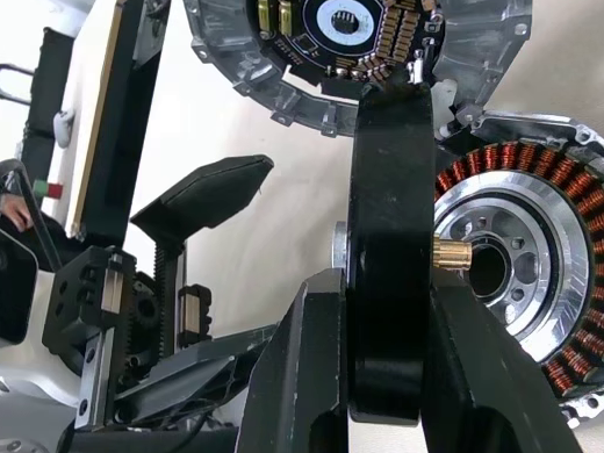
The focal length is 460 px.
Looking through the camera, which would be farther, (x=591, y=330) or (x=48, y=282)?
(x=48, y=282)

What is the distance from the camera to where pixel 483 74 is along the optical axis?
0.121m

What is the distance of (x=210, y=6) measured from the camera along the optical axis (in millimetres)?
125

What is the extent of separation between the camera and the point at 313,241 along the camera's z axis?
0.238 meters

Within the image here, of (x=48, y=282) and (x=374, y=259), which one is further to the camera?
(x=48, y=282)

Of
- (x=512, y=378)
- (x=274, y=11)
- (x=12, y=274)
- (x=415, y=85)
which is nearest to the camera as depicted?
(x=512, y=378)

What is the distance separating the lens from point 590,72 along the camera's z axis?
14.0 cm

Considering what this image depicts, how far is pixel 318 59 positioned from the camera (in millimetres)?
137

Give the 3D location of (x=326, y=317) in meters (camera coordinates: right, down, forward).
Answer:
(0.004, 0.014, 0.072)

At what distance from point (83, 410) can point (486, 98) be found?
0.178m

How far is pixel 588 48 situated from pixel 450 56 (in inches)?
2.27

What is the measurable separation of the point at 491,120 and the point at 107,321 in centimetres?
15.9

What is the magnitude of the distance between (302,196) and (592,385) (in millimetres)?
172

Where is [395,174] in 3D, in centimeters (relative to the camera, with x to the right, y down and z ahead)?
(1.6, -0.9, 7.8)

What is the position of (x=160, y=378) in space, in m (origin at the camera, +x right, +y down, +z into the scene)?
(-0.051, 0.054, 0.166)

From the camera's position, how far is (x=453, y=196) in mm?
145

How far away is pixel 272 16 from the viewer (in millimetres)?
128

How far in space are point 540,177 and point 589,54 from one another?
51 millimetres

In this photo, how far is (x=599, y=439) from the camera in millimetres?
120

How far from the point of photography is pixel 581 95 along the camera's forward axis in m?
0.141

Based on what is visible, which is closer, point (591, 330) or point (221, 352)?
point (591, 330)

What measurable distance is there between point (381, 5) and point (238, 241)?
0.702ft

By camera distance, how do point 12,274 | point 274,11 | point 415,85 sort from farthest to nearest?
point 12,274 > point 274,11 > point 415,85
